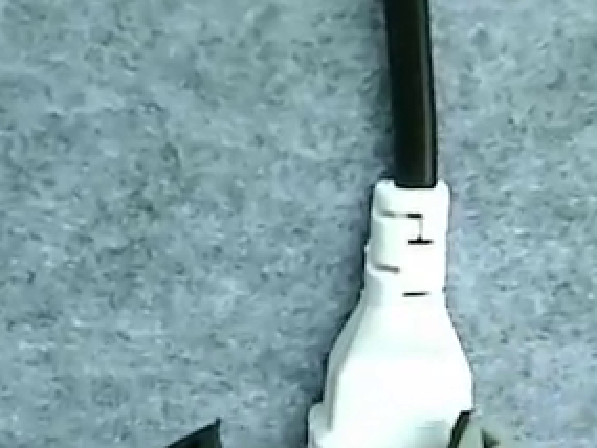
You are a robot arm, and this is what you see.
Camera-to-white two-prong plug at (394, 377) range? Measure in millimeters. 128 millimetres.
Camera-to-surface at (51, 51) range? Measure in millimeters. 113 millimetres.
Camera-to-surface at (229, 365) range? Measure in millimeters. 132 millimetres.
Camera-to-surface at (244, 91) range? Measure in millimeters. 117 millimetres.
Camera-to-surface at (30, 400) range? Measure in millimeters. 131 millimetres.
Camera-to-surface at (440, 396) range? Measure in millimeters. 130 millimetres.
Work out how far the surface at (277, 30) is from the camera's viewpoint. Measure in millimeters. 115 millimetres.
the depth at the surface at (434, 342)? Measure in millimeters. 127 millimetres.
